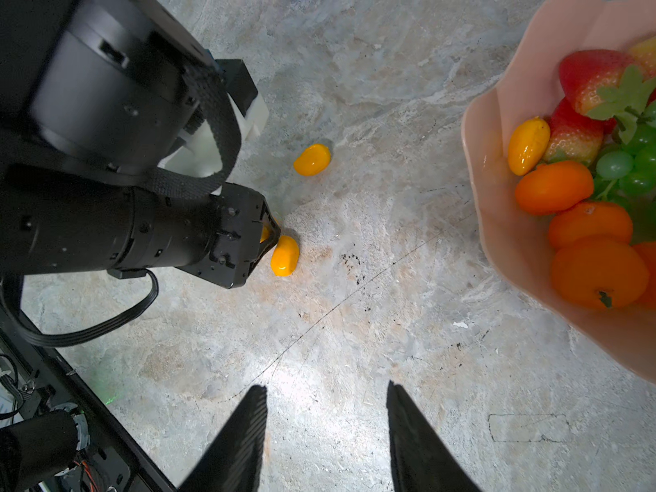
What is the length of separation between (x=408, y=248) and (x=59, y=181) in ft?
0.79

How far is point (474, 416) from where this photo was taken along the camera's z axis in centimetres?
22.9

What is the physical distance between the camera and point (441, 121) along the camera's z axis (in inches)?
10.57

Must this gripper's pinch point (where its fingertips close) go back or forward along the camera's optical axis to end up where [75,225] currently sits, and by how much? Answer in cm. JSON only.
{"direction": "forward", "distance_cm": 2.0}

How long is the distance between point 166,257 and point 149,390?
9.45 inches

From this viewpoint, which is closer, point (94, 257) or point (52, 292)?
point (94, 257)

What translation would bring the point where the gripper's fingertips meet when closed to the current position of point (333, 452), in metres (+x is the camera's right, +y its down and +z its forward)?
(0.007, 0.126, 0.160)

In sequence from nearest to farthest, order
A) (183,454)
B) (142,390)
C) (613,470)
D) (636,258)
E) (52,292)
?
(636,258) < (613,470) < (183,454) < (142,390) < (52,292)

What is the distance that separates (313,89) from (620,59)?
251mm

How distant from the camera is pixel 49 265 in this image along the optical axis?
0.379 ft

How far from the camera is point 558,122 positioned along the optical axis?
207 millimetres

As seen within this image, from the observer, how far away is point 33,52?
79 millimetres

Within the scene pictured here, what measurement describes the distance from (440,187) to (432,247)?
0.05 metres

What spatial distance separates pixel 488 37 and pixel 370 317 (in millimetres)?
277

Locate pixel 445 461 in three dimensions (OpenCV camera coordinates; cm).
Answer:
(2.8, 4.9, 6.8)

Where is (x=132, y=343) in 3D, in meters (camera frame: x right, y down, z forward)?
(-0.237, 0.111, 0.334)

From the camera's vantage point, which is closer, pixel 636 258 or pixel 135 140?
pixel 135 140

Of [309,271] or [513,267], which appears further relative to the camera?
[309,271]

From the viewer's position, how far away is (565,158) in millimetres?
204

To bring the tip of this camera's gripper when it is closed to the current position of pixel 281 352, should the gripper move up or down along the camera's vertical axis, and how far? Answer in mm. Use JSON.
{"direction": "down", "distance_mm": 52}

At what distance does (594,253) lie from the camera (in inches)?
6.46

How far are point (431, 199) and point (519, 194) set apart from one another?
0.07 meters

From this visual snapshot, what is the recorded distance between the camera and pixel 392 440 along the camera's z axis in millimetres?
91

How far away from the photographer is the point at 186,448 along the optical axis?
0.968ft

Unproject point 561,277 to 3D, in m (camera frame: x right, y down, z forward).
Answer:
(0.147, 0.018, 0.176)

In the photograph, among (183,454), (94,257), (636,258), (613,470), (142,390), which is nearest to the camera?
(94,257)

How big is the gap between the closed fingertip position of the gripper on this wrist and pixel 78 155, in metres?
0.12
